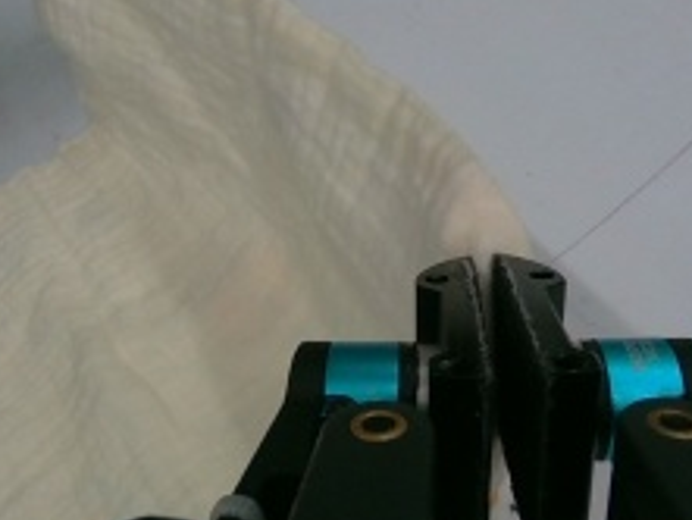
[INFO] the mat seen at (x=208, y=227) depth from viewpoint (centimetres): 27.4
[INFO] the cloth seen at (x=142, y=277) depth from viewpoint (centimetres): 27.0
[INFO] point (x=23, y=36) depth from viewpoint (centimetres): 42.8
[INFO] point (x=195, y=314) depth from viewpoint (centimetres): 24.9
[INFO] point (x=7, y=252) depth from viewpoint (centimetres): 30.7
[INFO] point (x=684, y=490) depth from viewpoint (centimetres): 5.5
